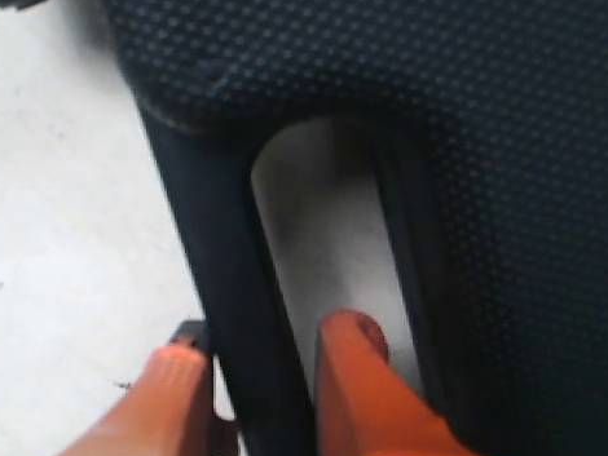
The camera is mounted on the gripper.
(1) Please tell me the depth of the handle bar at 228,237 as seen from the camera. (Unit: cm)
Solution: About 9.3 cm.
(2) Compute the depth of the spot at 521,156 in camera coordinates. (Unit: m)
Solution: Its depth is about 0.083 m.
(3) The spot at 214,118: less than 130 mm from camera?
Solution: Yes
